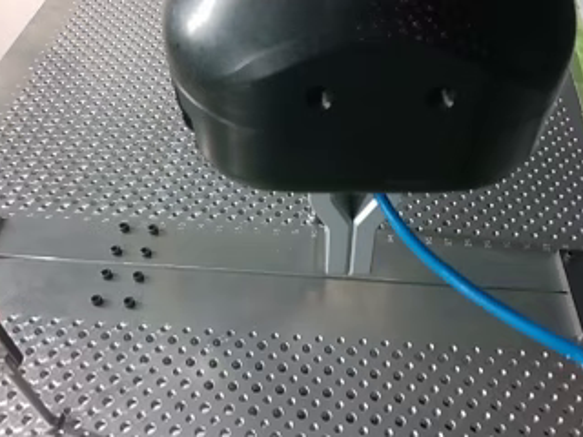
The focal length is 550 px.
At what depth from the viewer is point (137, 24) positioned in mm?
854

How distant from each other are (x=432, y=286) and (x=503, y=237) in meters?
0.105

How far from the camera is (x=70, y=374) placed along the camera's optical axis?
476 mm

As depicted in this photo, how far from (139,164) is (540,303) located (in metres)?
0.455

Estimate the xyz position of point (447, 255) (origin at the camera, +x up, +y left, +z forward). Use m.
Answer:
(-0.038, -0.158, 0.558)

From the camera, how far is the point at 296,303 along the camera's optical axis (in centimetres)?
52.1

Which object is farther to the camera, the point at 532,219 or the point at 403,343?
the point at 532,219

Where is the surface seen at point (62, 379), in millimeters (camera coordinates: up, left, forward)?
(-136, 193, 471)

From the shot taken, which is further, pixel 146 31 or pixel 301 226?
pixel 146 31

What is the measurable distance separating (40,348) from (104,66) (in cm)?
43.6

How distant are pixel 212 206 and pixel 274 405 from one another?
0.775 ft

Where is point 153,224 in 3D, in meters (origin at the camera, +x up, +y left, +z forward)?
(-0.007, 0.144, 0.584)

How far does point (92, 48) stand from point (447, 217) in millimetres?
557

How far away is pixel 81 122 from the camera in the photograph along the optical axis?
0.699 meters

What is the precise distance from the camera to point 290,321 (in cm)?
50.7

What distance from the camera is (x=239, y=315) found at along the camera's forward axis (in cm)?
51.2

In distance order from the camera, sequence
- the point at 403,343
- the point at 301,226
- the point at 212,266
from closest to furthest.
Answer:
the point at 403,343, the point at 212,266, the point at 301,226

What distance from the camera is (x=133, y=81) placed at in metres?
0.758

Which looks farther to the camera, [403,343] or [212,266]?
[212,266]

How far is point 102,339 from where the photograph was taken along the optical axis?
1.625 ft

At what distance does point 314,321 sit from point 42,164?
372mm

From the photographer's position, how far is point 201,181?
24.87 inches

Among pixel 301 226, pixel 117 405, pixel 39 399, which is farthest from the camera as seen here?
pixel 301 226
